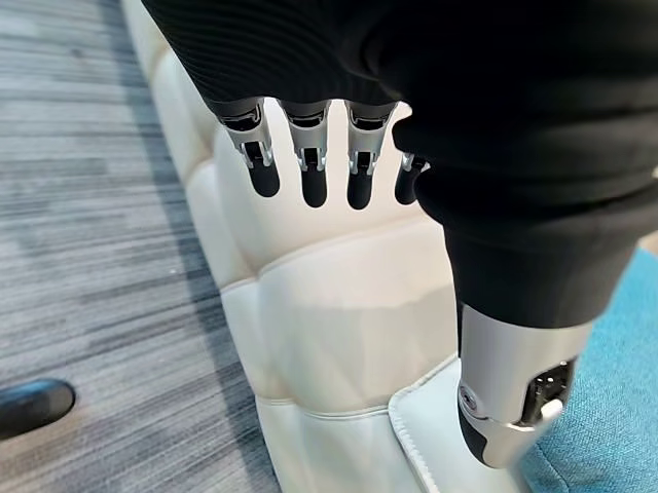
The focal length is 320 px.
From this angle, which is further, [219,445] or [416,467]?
[219,445]

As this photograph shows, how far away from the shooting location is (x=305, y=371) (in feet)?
1.160

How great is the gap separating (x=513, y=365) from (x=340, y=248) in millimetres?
274

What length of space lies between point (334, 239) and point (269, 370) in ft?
0.705

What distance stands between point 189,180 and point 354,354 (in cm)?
37.3

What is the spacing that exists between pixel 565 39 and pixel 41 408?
624 mm

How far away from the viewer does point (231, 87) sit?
0.081m

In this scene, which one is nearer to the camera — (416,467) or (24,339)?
(416,467)

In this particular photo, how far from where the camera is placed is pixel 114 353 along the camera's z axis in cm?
49.5

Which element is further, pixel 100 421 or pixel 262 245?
pixel 100 421

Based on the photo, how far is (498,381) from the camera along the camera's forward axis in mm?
67

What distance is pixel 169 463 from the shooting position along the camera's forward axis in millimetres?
505

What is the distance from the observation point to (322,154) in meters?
0.160

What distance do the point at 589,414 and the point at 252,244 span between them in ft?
1.113

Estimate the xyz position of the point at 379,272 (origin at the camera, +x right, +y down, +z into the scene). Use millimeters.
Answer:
(48, 8, 340)

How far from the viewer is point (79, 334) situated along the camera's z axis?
476 millimetres

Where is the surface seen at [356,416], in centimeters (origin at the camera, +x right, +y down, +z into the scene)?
(2.1, 15.3, 32.0)

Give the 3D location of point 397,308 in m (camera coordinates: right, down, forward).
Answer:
(0.067, 0.047, 0.342)

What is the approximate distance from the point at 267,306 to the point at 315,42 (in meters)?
0.349

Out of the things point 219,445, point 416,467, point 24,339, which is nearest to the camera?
point 416,467

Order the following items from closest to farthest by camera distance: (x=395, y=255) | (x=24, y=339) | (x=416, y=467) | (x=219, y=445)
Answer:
(x=416, y=467), (x=395, y=255), (x=24, y=339), (x=219, y=445)

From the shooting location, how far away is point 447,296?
388 mm

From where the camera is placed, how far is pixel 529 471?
23.0 cm
